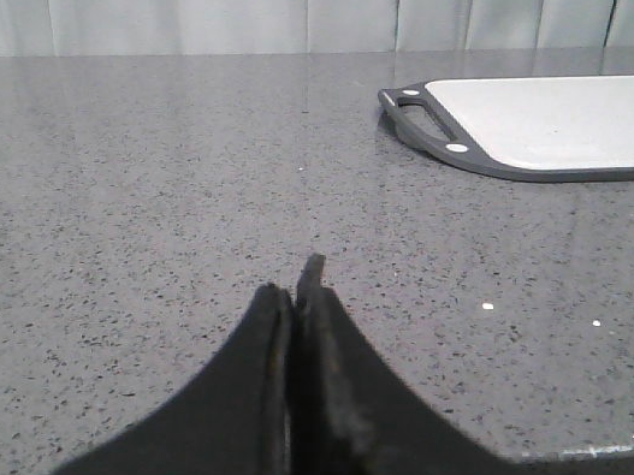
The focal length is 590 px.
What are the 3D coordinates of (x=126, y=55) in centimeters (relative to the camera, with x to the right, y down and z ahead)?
(-23.9, -22.9, 72.6)

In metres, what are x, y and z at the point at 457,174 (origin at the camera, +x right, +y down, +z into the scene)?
(0.094, -0.042, 0.394)

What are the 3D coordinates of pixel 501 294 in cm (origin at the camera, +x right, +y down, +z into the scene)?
(8.3, 2.5, 27.3)

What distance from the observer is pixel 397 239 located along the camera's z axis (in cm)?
31.5

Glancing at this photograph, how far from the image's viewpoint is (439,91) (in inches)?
21.68

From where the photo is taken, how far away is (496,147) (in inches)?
16.55

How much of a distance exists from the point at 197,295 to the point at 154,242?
5.8 cm

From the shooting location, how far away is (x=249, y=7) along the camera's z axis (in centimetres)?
71.4

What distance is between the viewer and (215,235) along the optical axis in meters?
0.319

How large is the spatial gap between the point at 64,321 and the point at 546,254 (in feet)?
0.757

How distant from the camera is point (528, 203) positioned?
1.168 feet

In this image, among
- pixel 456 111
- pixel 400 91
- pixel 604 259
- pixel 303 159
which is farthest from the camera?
pixel 400 91

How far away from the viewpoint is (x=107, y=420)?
206 millimetres

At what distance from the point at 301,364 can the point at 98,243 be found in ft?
0.754

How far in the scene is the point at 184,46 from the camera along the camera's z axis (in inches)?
28.76

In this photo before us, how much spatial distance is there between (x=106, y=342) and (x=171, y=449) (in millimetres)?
192

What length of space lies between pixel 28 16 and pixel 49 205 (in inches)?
18.30

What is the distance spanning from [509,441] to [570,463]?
19 mm

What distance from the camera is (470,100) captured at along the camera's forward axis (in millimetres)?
523

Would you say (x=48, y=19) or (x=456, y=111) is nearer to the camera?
(x=456, y=111)

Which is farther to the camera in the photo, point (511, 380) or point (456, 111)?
point (456, 111)

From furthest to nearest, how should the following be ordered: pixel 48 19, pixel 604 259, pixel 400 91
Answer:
pixel 48 19, pixel 400 91, pixel 604 259

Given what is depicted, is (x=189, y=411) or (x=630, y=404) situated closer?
(x=189, y=411)
